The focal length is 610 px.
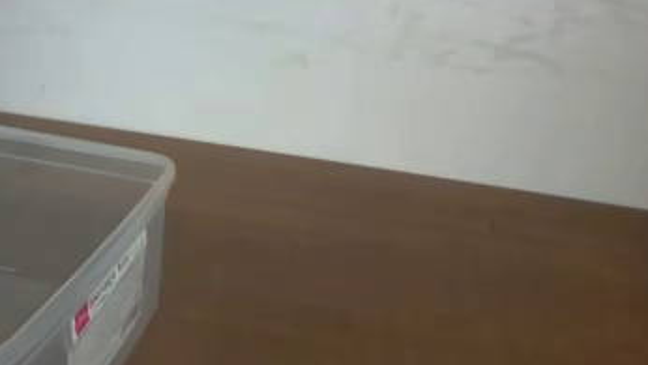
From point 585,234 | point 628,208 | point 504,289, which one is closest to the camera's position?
point 504,289

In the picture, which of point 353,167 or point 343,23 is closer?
point 343,23

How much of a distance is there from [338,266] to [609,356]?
0.195 meters

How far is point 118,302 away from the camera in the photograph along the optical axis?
0.286m

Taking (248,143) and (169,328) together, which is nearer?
(169,328)

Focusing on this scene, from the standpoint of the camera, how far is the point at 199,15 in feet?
1.930

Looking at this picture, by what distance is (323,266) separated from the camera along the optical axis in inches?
17.85

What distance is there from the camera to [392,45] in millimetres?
581

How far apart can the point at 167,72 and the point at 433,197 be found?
0.292 meters

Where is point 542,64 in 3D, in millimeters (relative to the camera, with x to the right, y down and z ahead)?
(201, -108, 575)

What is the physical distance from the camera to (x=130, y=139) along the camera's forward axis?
0.626 meters

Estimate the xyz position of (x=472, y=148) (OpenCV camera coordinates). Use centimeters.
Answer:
(14.8, -3.3, 61.5)

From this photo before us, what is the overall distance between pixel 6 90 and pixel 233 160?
26.1cm

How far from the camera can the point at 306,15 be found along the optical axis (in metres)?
0.579

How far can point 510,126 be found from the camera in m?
0.601

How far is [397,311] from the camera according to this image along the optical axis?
1.357 feet

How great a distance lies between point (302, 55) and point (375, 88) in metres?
0.078

